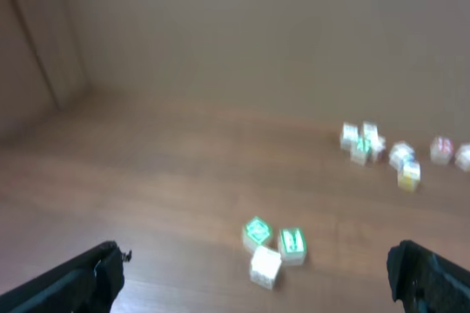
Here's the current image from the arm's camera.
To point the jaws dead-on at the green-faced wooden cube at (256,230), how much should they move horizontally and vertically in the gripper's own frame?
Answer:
0.2 in to the left, then 7.2 in down.
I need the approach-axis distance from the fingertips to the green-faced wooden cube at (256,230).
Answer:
8.8 in.
